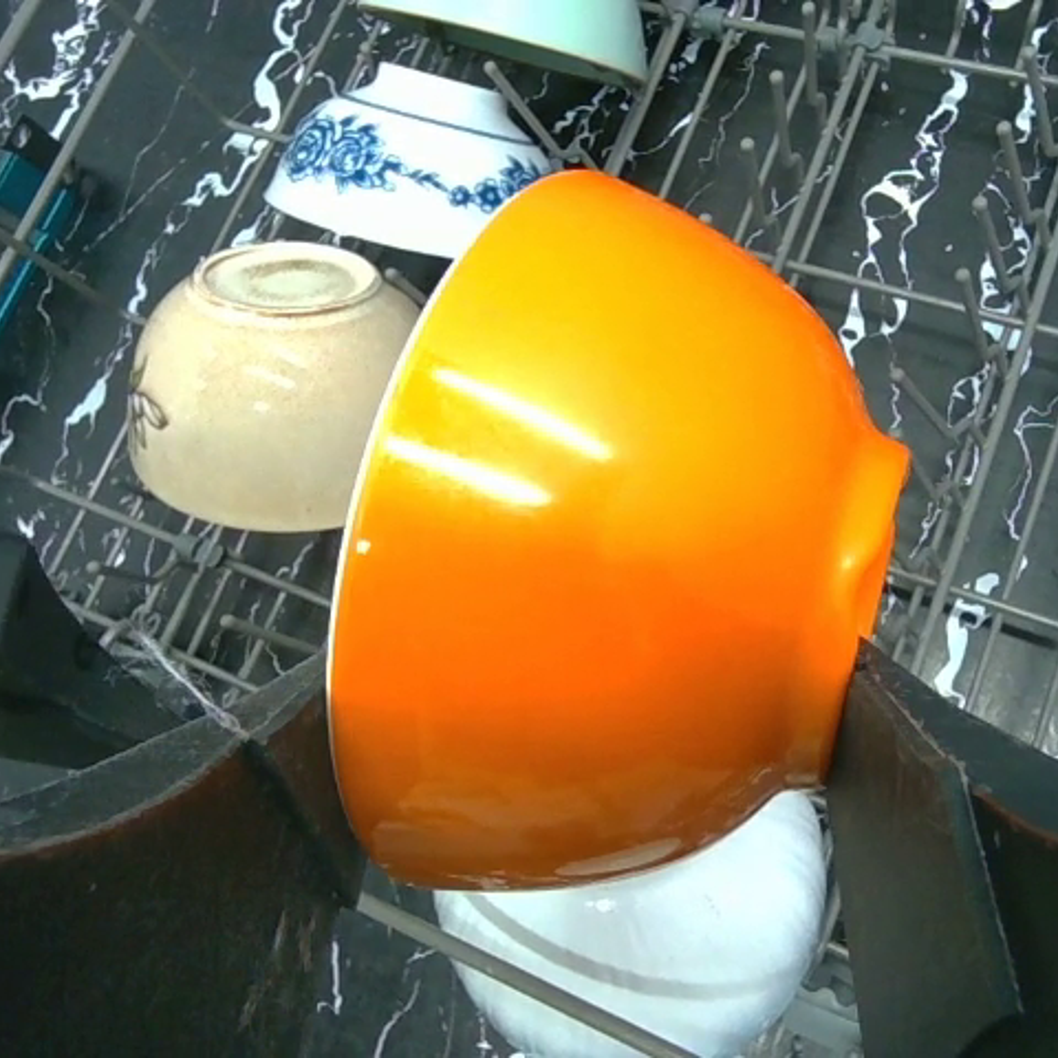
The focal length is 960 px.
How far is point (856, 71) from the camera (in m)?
0.430
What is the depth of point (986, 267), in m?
0.406
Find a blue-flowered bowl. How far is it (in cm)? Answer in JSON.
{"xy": [413, 159], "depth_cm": 32.5}
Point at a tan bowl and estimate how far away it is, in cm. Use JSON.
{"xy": [270, 386], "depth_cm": 29.6}
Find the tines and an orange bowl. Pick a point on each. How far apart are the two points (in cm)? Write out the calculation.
Tines: at (1015, 173), depth ≈ 40.5 cm
Orange bowl: at (600, 527), depth ≈ 10.9 cm
Difference across the image ≈ 22.3 cm
Depth difference = 40.5 − 10.9 = 29.6 cm
Total distance = √(difference across the image² + depth difference²) = √(22.3² + 29.6²) = 37.1 cm
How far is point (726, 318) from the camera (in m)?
0.124
